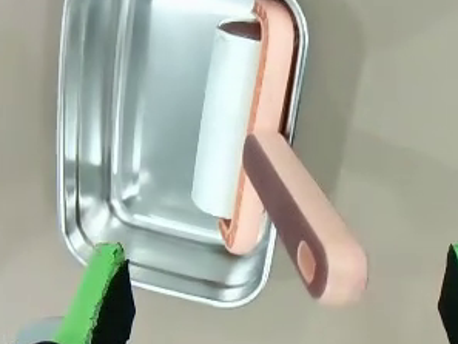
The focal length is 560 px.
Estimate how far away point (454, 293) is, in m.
0.124
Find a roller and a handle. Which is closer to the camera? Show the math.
Roller: pixel (249, 175), depth ≈ 25.8 cm
Handle: pixel (327, 258), depth ≈ 17.5 cm
Depths: 17.5 < 25.8
Closer: handle
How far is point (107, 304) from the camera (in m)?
0.112
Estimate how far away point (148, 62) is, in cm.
32.8
